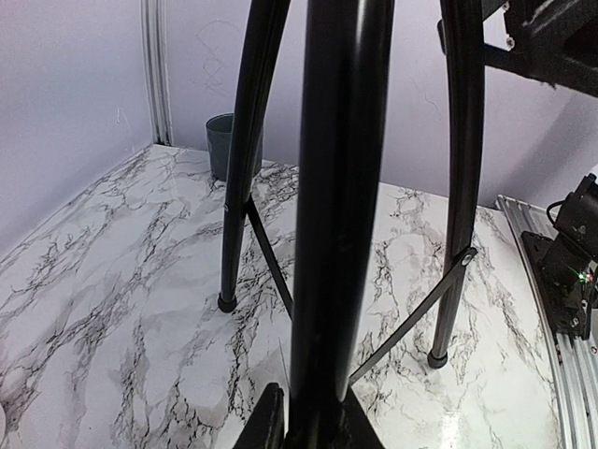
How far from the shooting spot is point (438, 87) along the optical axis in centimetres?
46.0

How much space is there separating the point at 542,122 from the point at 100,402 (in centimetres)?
72.4

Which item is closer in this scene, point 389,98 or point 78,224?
point 78,224

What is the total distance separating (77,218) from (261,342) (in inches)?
13.74

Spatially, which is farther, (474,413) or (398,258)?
(398,258)

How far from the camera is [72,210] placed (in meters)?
0.407

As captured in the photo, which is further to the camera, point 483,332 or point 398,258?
point 398,258

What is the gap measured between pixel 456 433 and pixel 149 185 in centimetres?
52.4

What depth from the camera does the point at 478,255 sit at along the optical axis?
38.4 cm

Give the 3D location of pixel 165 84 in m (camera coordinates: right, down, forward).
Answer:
(-0.299, -0.314, 0.583)

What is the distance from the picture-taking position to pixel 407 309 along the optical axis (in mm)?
312

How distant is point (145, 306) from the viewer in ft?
0.952

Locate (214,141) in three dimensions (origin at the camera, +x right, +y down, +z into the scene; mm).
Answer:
(-135, -133, 446)

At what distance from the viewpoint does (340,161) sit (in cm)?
4.3

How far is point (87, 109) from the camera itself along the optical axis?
436 mm

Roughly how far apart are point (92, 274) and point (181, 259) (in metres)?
0.114

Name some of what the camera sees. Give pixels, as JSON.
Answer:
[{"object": "dark mug", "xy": [224, 144]}]

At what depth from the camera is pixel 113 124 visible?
20.04 inches
